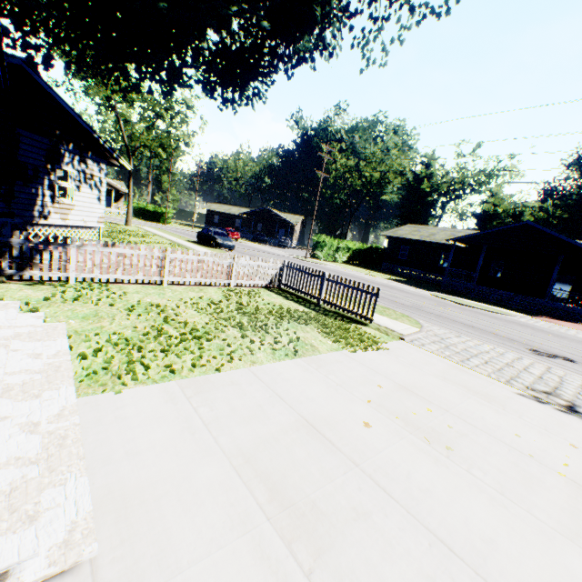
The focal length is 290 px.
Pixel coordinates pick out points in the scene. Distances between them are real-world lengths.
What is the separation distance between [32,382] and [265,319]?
524 cm

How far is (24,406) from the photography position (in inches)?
111

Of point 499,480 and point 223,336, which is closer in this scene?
point 499,480

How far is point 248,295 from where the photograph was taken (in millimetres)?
10500

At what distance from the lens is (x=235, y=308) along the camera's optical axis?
27.9 feet

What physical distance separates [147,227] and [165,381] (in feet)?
117

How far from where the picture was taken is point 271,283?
12.6m

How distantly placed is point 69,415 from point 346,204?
5592 cm

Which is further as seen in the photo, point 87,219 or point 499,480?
point 87,219

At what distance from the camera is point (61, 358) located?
4.10m

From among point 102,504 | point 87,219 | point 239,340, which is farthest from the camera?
point 87,219

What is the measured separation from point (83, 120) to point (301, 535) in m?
17.2

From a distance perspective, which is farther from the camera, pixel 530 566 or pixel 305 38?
pixel 305 38

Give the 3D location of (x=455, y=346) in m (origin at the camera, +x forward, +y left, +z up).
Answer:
(8.84, -4.99, -1.67)

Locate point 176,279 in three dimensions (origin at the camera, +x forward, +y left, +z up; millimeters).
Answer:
(10031, 3934, 392)

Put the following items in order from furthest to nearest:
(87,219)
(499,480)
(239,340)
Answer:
1. (87,219)
2. (239,340)
3. (499,480)

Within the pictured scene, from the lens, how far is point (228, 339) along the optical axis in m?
6.31

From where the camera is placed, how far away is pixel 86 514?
215 centimetres

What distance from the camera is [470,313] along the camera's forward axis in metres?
16.0

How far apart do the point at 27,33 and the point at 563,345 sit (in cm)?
2354

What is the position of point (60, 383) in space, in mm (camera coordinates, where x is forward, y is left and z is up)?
(3572, 2830, -1133)

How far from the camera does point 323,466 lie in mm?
3254

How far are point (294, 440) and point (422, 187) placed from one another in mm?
61809
